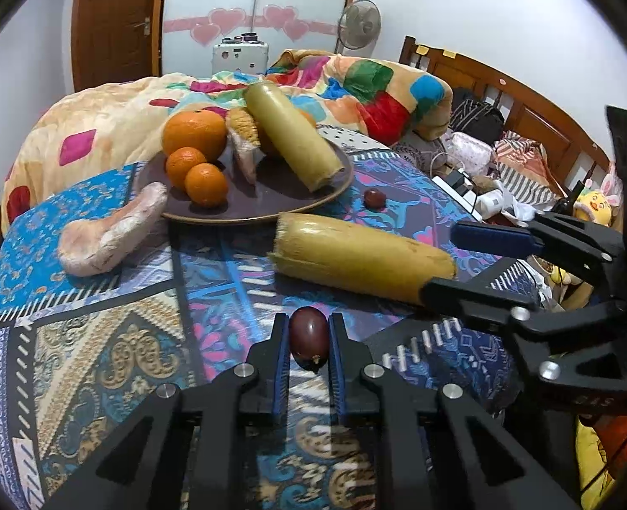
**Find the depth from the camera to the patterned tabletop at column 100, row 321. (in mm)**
109 mm.

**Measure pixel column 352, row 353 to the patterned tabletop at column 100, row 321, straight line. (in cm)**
14.1 cm.

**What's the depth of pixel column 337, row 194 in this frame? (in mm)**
177 mm.

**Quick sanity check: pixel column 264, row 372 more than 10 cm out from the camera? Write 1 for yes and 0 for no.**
0

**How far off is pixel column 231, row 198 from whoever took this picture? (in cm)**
19.0 cm.

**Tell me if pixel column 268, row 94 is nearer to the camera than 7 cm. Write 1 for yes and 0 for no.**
0

